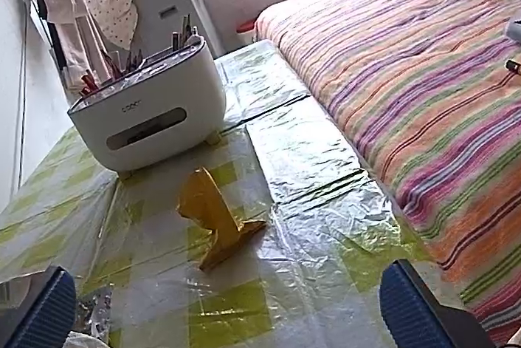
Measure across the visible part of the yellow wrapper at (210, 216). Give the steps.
Actual size ≈ 6.9 cm
Opposite edges: (183, 184), (239, 250)
Size in the image = √((239 − 183)² + (250 − 184)²) = 87 px
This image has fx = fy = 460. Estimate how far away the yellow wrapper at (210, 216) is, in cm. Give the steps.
Depth = focal length × actual size ÷ size in the image = 460 × 6.9 ÷ 87 = 36.5 cm
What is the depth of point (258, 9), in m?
2.713
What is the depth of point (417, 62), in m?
0.524
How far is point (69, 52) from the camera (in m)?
1.756
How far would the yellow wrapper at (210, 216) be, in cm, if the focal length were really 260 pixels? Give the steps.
Depth = focal length × actual size ÷ size in the image = 260 × 6.9 ÷ 87 = 20.6 cm
